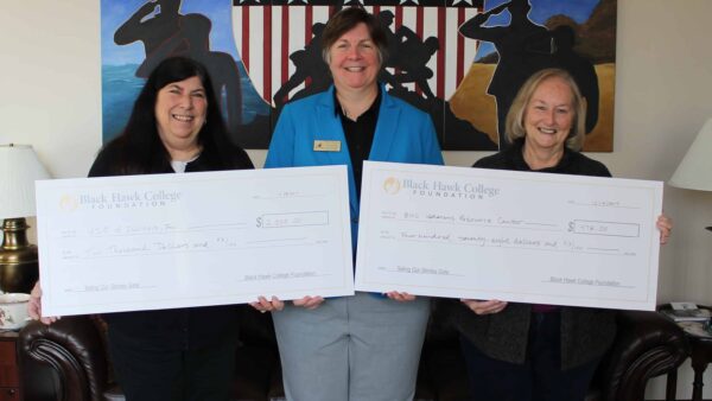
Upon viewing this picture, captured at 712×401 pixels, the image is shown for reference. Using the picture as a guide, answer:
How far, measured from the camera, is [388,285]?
5.57 ft

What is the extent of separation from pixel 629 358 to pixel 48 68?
298 centimetres

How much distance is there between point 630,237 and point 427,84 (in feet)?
4.97

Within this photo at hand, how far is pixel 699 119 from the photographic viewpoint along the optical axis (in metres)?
3.06

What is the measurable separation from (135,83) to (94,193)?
1.54 metres

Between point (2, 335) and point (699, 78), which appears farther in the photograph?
point (699, 78)

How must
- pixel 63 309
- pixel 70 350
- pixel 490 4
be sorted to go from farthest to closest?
pixel 490 4
pixel 70 350
pixel 63 309

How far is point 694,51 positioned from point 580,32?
60cm

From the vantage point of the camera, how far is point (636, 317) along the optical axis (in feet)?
8.12

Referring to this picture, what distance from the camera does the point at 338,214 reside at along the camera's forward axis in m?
1.70

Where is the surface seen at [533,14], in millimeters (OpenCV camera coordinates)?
(862, -902, 2953)

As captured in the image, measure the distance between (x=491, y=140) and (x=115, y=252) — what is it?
6.38ft

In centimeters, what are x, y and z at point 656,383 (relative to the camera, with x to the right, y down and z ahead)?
(154, 94, 312)

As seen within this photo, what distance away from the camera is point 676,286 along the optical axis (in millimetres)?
3127

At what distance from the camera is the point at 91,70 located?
303 cm

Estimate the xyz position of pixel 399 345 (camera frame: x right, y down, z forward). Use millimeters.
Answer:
(126, 421, 1763)

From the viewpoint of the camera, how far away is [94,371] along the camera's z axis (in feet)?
7.78

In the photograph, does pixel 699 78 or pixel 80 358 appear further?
pixel 699 78

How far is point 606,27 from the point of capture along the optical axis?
9.77 feet

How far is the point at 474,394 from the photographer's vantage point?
1.78m

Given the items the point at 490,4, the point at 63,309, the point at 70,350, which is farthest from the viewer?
the point at 490,4

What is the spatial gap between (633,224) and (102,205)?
56.8 inches

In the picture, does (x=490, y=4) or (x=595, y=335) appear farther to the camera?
(x=490, y=4)
